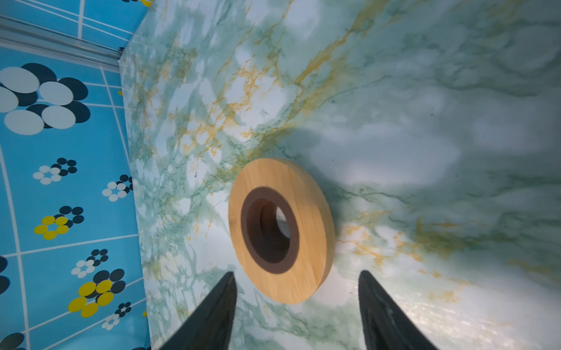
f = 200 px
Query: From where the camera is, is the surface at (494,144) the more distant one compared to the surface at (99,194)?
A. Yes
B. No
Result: B
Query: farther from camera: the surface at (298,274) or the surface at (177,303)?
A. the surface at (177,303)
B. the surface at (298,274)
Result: A
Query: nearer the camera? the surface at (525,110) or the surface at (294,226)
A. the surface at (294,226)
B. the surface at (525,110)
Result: B
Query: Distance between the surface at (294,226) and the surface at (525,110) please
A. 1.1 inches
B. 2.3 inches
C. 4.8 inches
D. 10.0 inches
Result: C
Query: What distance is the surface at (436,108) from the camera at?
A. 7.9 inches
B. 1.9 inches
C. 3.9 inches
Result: C
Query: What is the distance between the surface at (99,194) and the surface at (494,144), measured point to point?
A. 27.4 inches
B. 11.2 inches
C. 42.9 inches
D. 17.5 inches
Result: A
